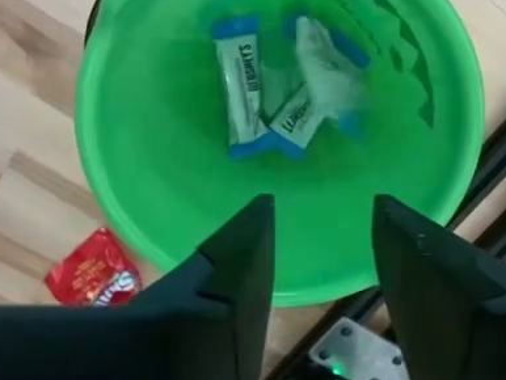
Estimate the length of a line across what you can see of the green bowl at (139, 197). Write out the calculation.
Actual span ~ 16.4 cm
Opposite edges: (85, 44), (474, 165)
Span in the image = sqrt((474 - 85)**2 + (165 - 44)**2) = 407 px
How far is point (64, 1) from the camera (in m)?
0.281
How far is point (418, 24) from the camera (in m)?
0.177
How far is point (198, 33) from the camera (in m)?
0.248
